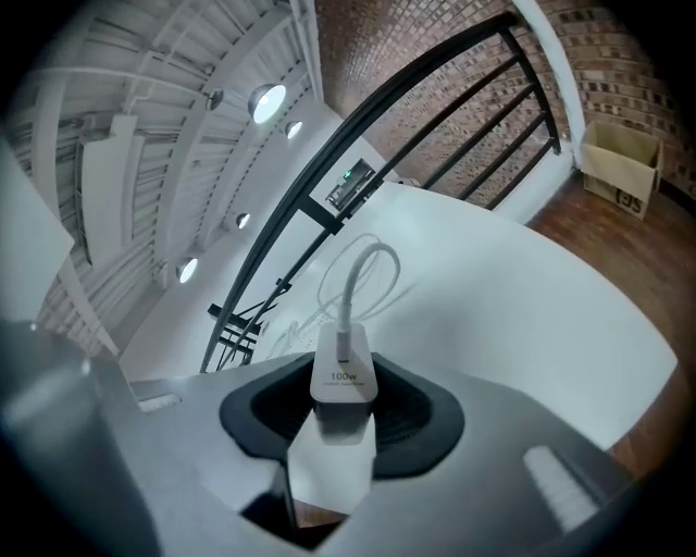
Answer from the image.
distance camera the point at (364, 157)
a: 2112.1 centimetres b: 962.6 centimetres c: 438.7 centimetres

c

Which lies at the greater depth: the point at (378, 273) or the point at (422, 247)?
a: the point at (378, 273) b: the point at (422, 247)

a

I want to know how far the point at (424, 287) is from the camera.
a: 2.8 centimetres b: 9.2 centimetres c: 5.1 centimetres d: 16.8 centimetres

d

Is the distance from the camera to the white charger at (343, 376) greater than the distance to the point at (446, 202)?
a: Yes b: No

b

